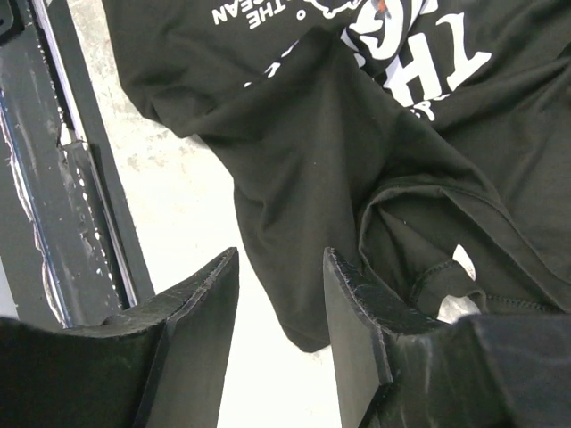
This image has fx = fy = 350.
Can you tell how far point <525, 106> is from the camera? 9 inches.
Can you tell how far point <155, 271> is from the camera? 12 inches.
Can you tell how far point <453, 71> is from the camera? 9 inches.
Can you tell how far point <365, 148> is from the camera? 8 inches.
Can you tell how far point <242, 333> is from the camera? 11 inches.
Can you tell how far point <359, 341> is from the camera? 3 inches.
